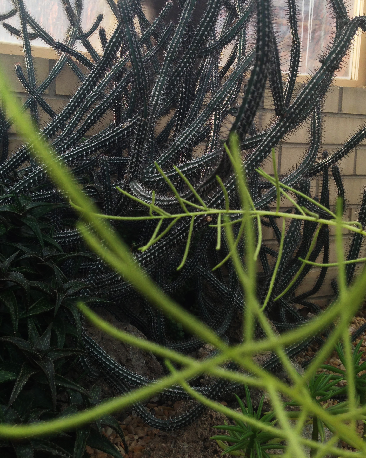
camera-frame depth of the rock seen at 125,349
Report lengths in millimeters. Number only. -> 1034
